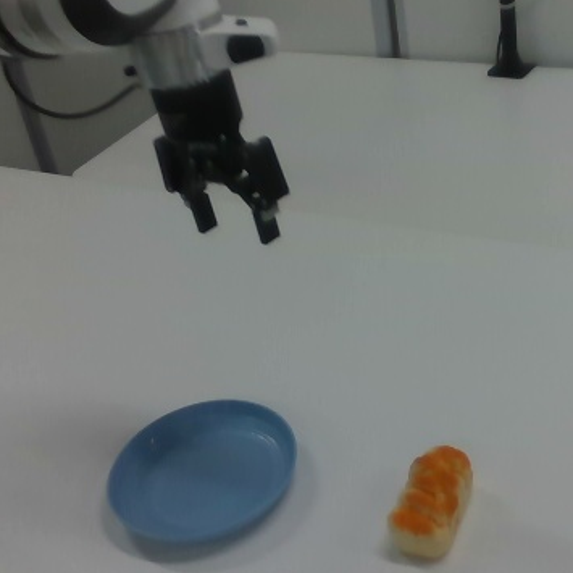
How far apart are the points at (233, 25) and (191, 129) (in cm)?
10.0
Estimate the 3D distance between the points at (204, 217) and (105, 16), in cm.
28.0
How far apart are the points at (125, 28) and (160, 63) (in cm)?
8.1
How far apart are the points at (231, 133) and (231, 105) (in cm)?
2.5
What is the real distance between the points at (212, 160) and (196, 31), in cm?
12.2
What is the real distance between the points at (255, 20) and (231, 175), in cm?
14.2
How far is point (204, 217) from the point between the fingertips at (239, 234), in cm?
4.6
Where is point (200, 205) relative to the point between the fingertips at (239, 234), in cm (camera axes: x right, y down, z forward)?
-4.1, -3.0, 1.3
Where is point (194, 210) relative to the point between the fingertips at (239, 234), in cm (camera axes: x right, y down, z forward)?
-4.6, -2.5, 0.9
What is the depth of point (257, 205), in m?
0.906
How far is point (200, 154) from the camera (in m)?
0.922
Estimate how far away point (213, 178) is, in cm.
92.9
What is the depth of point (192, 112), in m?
0.871
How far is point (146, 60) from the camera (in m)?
0.848
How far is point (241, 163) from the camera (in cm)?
91.8
